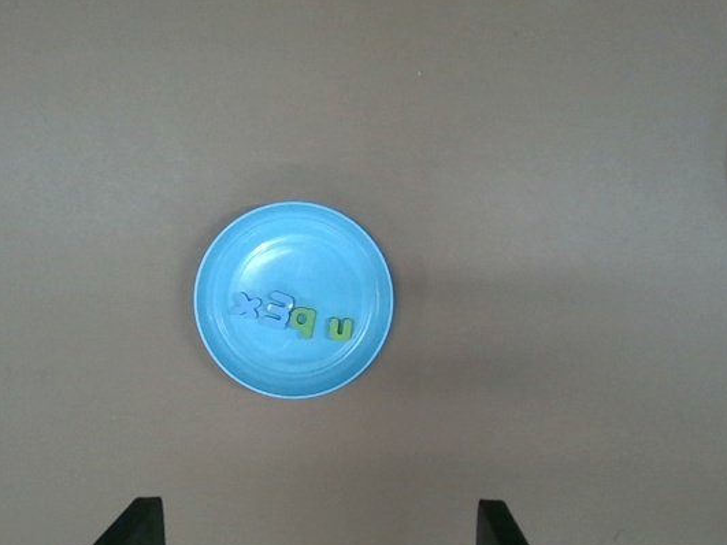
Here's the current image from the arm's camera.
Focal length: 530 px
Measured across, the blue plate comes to 198 millimetres.
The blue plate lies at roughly 553 millimetres from the camera.
